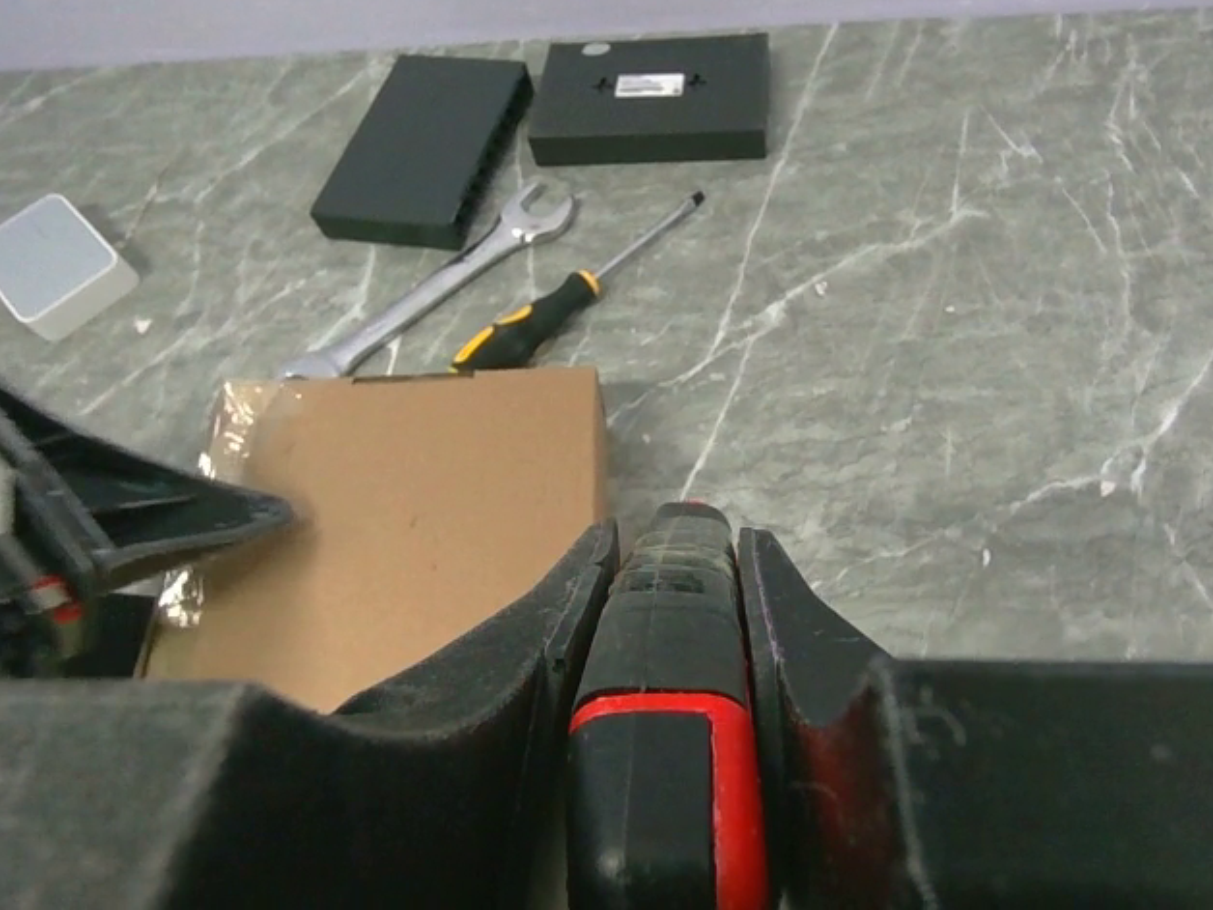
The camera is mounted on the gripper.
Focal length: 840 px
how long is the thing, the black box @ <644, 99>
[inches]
About 6.3 in.
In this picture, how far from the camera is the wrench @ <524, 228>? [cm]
The depth is 54.1 cm.
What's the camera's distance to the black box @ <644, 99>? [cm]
It's roughly 56.6 cm from the lens.
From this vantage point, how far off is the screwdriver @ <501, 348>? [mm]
The depth is 471 mm.
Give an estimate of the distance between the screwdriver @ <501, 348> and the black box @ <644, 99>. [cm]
The distance is about 21.5 cm.
